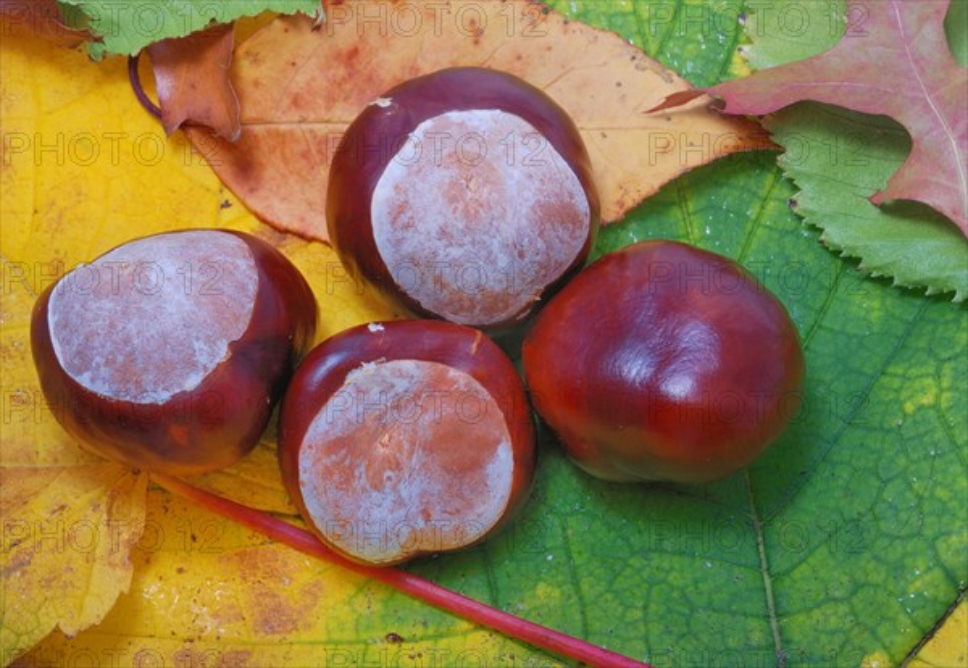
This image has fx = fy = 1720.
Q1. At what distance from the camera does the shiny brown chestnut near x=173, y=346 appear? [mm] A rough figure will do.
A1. 191 mm

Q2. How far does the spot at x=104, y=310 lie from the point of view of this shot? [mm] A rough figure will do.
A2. 191 mm

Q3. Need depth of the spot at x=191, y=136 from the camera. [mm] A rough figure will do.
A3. 212 mm

